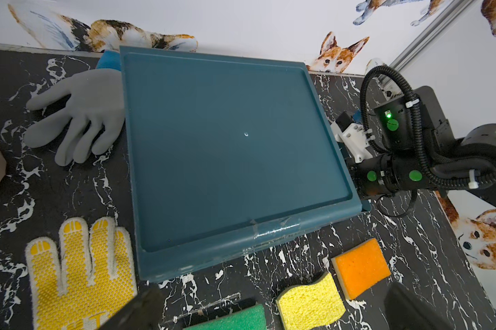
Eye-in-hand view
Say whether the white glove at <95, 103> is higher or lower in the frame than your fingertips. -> higher
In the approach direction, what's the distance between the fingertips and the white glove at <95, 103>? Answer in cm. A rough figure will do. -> 31 centimetres
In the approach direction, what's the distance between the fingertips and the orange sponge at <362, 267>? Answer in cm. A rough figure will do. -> 25 centimetres
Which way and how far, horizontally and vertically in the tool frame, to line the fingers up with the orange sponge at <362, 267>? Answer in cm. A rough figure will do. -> right by 17 centimetres / down by 27 centimetres
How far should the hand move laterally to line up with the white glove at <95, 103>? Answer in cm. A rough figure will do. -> left by 29 centimetres
